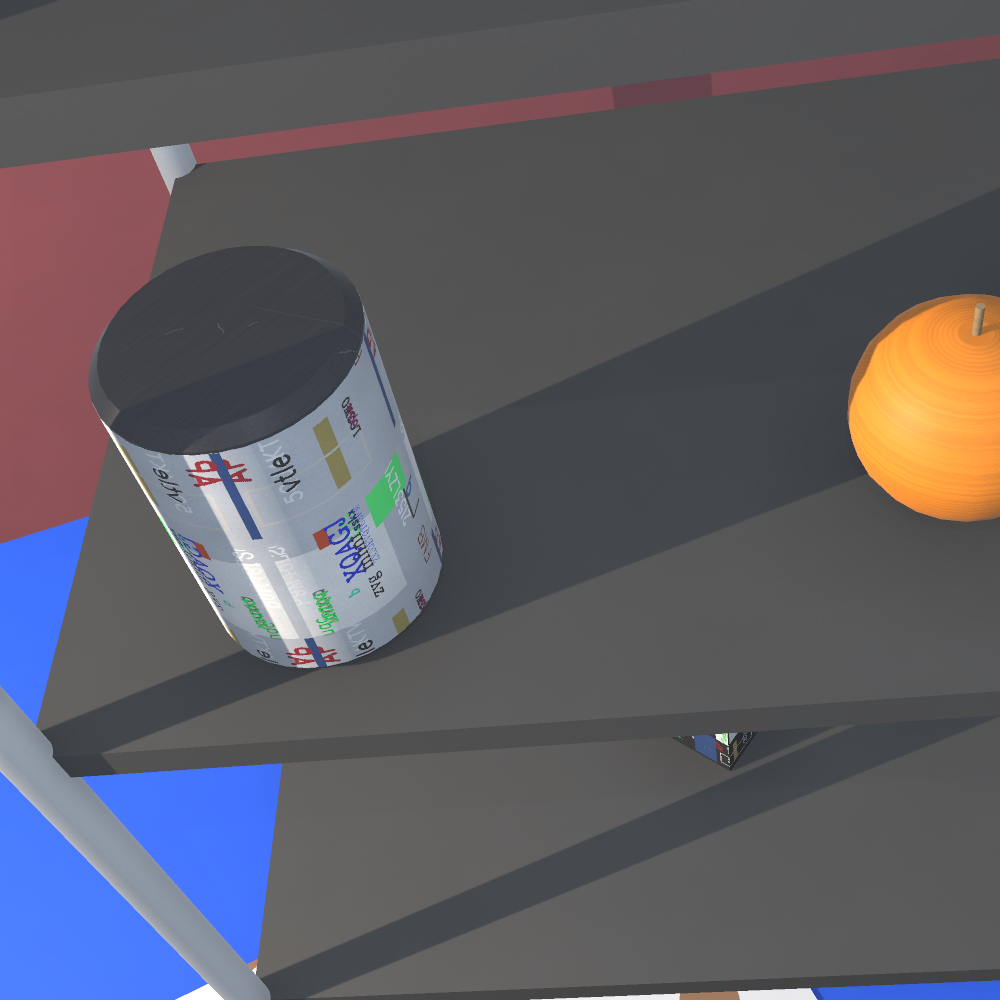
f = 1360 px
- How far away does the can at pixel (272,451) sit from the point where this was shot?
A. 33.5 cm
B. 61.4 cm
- A. 33.5 cm
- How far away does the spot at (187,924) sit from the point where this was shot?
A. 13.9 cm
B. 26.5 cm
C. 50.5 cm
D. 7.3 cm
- C. 50.5 cm
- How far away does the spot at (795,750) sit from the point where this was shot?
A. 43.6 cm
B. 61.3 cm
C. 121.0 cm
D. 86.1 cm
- B. 61.3 cm
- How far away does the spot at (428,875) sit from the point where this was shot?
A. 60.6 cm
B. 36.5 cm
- A. 60.6 cm
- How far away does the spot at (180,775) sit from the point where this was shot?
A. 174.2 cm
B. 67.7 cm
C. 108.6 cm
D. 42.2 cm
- B. 67.7 cm
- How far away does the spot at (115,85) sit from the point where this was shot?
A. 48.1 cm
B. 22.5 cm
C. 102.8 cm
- B. 22.5 cm
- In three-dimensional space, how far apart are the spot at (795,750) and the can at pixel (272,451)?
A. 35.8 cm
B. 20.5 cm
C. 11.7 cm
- A. 35.8 cm
